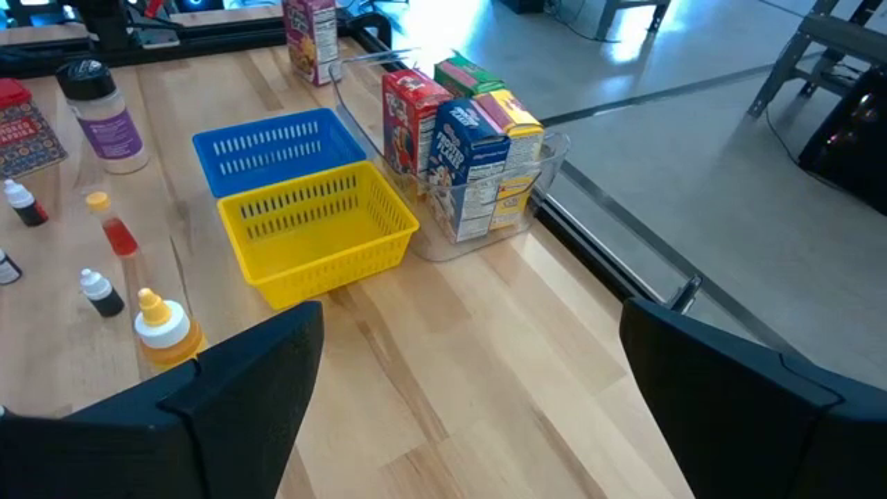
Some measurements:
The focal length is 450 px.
Q: Suppose a toy car drives from the jar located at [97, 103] straight to the photo's left side. Does it have to cross the middle of the photo?
A: no
Q: Suppose a lens blur is added that grows stronger with distance from the camera. Which of the yellow-capped bottle located at [171, 333] or the jar would be more blurred?
A: the jar
